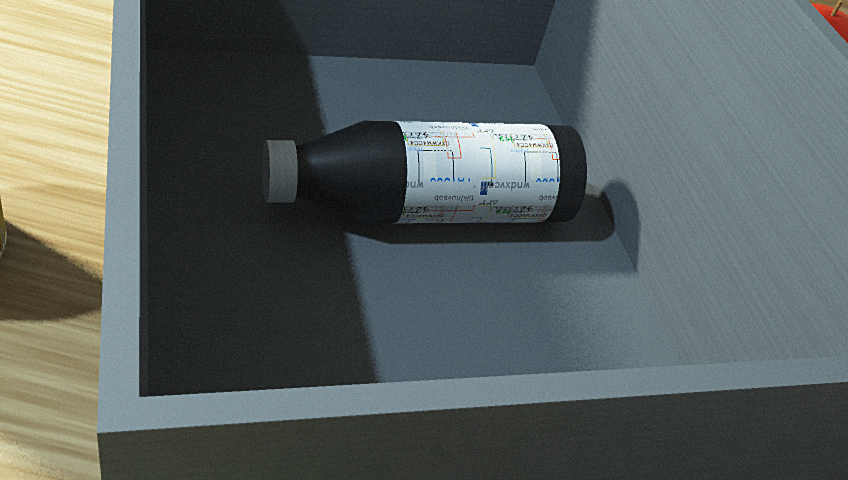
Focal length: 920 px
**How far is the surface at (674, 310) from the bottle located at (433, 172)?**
5.3 inches

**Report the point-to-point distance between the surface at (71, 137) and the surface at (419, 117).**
7.6 inches

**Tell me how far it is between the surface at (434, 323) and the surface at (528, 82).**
8.8 inches

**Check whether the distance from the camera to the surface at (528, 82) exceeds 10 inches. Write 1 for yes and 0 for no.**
1

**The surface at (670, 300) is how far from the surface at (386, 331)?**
5.6 inches

